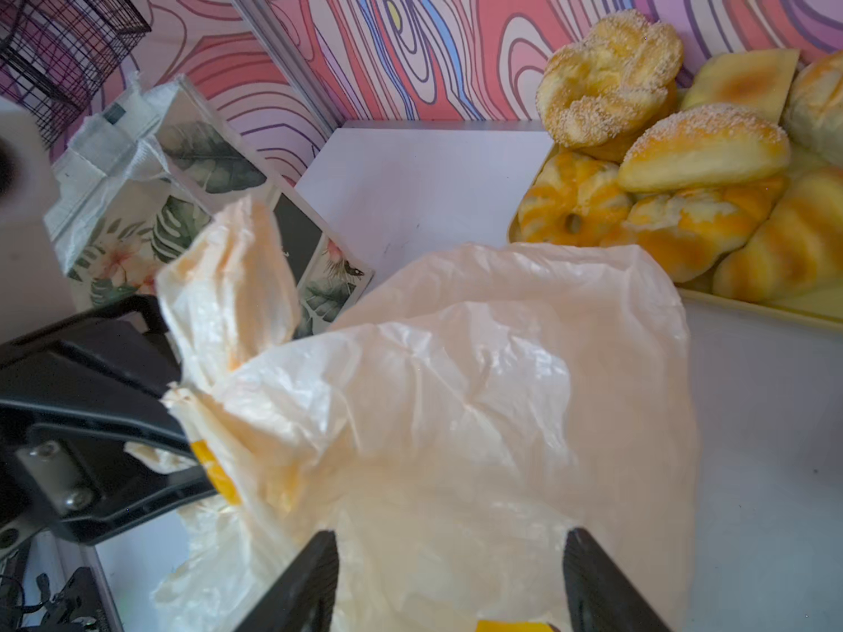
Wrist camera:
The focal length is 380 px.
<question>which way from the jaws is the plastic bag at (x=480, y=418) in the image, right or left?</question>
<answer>right</answer>
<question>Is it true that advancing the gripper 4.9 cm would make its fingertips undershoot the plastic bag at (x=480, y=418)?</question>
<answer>no</answer>
